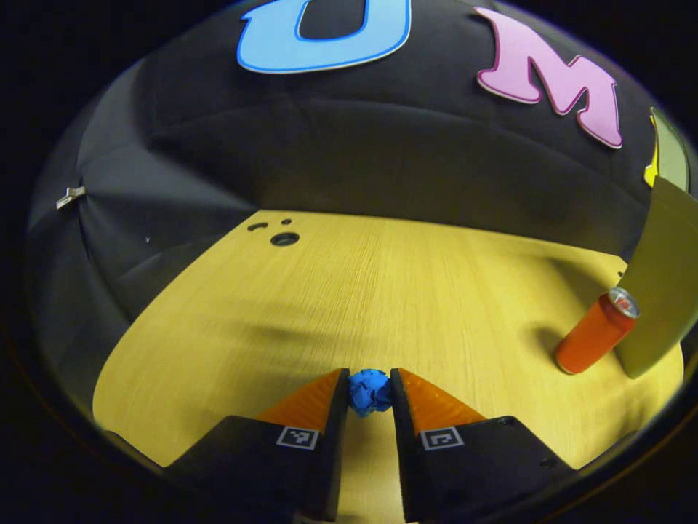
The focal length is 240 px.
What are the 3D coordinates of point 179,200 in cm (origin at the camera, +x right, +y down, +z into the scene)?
(-39.4, -16.4, 41.9)

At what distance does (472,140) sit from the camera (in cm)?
29.3

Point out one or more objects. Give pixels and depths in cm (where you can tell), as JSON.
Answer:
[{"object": "wooden worktop", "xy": [367, 292], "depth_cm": 28.8}, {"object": "pop can", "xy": [596, 332]}, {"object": "crumpled paper", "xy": [368, 391], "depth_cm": 11.6}, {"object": "garbage bin", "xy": [670, 276]}]

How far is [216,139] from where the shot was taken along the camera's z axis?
355mm

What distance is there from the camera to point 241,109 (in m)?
0.31

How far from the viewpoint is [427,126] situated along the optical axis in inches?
11.76

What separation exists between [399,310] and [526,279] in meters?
0.23

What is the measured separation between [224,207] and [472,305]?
53.1 cm

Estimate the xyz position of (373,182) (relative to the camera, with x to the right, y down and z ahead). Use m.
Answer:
(0.042, -0.164, 0.398)

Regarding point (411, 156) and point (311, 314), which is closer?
point (311, 314)

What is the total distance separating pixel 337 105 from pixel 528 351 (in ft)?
1.56

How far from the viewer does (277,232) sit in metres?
0.43

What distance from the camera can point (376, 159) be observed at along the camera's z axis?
0.36m

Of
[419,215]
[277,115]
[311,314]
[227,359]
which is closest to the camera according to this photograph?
[227,359]

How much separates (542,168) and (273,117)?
0.49 metres

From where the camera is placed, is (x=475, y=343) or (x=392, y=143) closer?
(x=475, y=343)

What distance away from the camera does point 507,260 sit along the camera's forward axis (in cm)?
34.4

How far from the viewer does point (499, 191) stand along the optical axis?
0.34m
